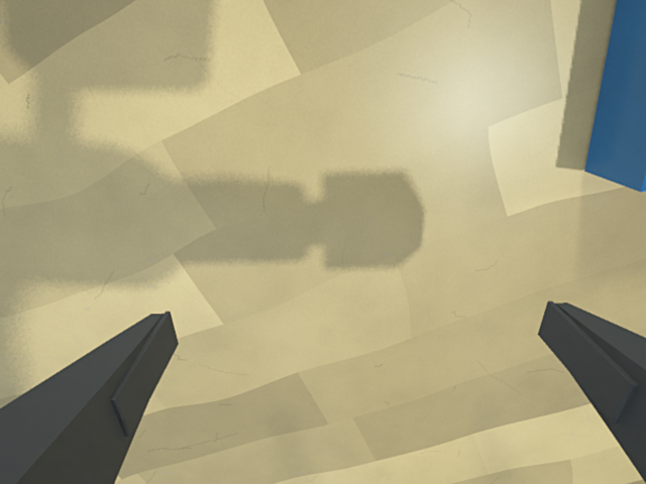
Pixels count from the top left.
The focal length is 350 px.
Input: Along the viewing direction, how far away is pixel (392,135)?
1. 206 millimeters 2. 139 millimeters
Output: 2
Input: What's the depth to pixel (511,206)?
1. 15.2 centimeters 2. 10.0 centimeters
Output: 1
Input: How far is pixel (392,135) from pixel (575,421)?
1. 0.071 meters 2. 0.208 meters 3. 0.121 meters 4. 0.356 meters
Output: 2
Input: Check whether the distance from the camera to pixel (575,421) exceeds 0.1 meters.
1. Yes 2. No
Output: 1
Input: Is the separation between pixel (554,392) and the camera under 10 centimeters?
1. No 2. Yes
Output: 1
